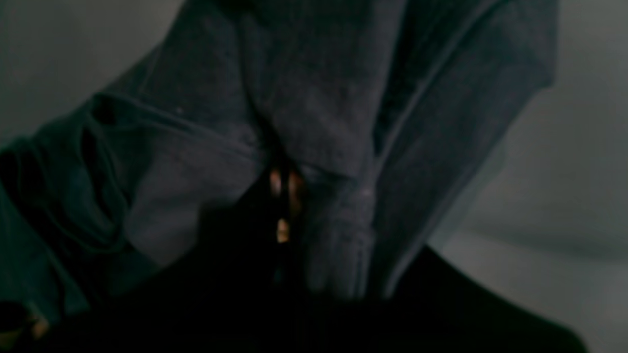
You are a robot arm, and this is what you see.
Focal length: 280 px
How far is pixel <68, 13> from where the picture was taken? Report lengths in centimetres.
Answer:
I'd say 20.5 centimetres.
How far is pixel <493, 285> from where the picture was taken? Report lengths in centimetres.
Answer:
I'd say 10.1 centimetres.
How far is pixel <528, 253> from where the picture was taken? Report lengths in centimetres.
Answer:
I'd say 9.6 centimetres.
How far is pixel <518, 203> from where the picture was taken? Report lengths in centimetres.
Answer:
I'd say 9.6 centimetres.
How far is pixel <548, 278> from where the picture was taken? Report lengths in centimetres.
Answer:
I'd say 9.4 centimetres.
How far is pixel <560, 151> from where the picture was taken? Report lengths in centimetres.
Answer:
I'd say 9.0 centimetres.
